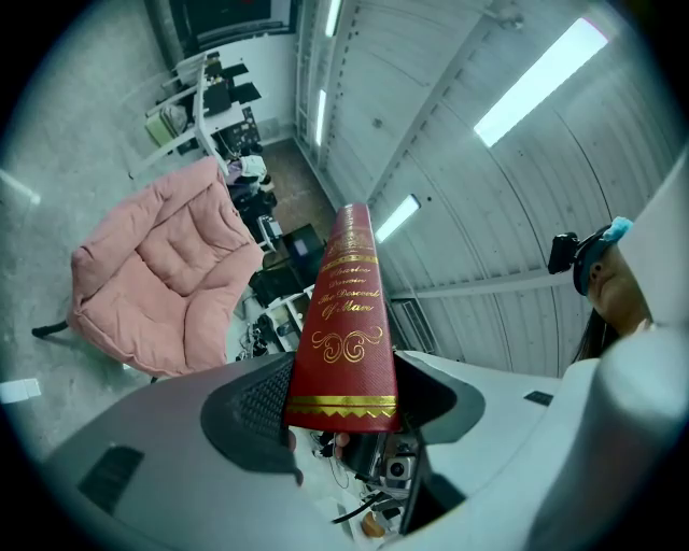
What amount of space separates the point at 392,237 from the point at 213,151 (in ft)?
9.62

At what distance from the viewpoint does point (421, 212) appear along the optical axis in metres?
2.13

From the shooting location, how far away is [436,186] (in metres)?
1.72

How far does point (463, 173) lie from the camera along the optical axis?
1.33 meters

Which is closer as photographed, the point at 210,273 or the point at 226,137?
the point at 210,273

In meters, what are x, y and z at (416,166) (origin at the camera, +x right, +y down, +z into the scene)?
(0.898, -1.358, 1.812)

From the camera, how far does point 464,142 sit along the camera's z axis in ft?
3.71

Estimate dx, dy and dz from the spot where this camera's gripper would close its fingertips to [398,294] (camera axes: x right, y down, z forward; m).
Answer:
(1.158, 0.474, 3.426)

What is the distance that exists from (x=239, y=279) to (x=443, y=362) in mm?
922

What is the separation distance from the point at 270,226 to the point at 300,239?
0.66 m

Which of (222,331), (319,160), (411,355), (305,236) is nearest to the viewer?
(411,355)

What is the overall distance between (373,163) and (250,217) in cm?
248.1

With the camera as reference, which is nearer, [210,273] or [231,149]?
[210,273]

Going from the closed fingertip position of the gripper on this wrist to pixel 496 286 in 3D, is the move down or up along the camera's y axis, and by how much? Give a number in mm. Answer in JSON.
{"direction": "down", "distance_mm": 117}

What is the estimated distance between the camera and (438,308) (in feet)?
8.77

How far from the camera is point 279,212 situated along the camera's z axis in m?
3.56

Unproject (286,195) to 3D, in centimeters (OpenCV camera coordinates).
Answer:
(-147.7, -187.0, 369.2)

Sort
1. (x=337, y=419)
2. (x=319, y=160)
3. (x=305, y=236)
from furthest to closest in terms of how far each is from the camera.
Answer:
(x=319, y=160)
(x=305, y=236)
(x=337, y=419)

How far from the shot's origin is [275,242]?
320.2cm

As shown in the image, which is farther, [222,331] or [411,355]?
[222,331]

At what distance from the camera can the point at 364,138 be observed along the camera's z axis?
232.2 cm

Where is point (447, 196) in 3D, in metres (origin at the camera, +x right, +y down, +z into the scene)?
(1.187, -0.881, 1.653)

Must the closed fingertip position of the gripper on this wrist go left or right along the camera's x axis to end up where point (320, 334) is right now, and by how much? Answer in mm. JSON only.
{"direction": "left", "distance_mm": 23}

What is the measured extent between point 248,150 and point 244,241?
2.85 meters

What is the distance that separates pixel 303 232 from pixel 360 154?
6.295ft

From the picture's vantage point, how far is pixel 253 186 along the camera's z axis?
2388mm

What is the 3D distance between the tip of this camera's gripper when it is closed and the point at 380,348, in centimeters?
3.5
